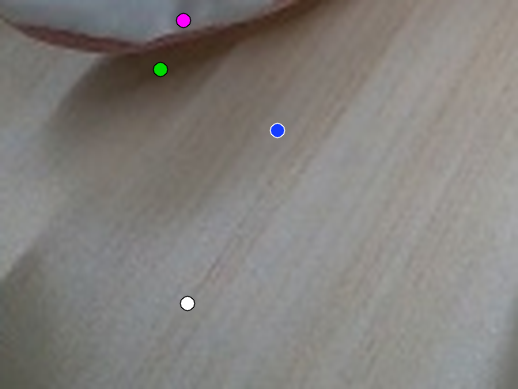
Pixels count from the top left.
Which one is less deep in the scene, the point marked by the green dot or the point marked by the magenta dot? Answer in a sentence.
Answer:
The point marked by the magenta dot is closer.
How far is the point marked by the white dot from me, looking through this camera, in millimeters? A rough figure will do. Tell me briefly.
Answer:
105 mm from the camera.
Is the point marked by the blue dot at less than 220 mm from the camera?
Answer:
Yep.
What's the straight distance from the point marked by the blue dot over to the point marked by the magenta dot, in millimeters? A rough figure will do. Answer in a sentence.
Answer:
It's about 25 mm.
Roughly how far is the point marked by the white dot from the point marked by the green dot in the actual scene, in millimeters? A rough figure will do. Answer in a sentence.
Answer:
My estimate is 36 mm.
